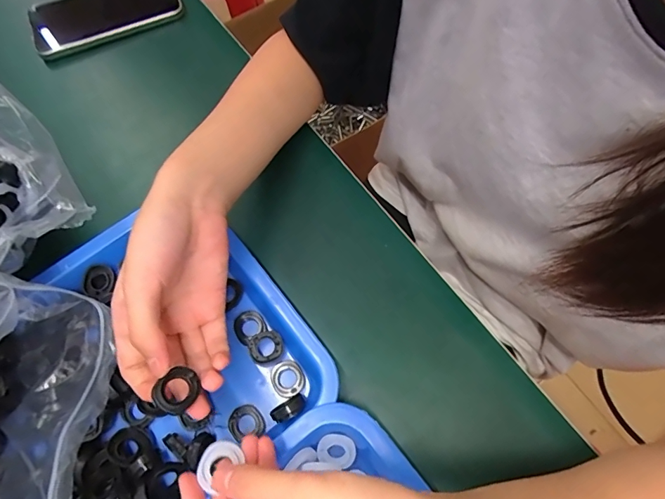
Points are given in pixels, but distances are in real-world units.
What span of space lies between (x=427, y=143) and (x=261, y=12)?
2.784 feet

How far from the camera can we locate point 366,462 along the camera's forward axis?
29.8 centimetres

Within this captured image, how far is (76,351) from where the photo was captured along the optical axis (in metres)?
0.316

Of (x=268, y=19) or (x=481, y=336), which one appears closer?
(x=481, y=336)

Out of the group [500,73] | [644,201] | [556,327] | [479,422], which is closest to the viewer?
[644,201]

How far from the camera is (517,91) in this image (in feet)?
0.862

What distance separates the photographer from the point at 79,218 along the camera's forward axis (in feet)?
0.937

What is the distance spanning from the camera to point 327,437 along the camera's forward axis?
0.978 feet

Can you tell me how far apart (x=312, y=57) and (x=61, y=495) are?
34.9 centimetres

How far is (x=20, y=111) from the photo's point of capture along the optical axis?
0.843 ft

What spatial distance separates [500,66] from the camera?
0.259m

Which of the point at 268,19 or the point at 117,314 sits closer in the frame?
the point at 117,314

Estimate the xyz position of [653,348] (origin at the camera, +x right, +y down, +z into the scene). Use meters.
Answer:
(0.236, 0.072, 0.311)

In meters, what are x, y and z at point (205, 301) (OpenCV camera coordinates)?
(-0.086, 0.035, 0.286)

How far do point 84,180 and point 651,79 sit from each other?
1.356ft

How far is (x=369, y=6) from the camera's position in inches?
12.26

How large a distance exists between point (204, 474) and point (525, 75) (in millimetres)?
297

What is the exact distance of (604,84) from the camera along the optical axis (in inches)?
8.41

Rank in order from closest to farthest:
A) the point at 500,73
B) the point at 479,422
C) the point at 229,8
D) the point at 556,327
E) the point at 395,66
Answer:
the point at 500,73, the point at 479,422, the point at 395,66, the point at 556,327, the point at 229,8

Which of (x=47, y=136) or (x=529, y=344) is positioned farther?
(x=529, y=344)

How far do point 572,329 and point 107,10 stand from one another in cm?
61.3

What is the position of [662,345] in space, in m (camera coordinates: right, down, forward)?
(0.233, 0.068, 0.299)

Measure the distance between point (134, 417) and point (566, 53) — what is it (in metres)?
0.366
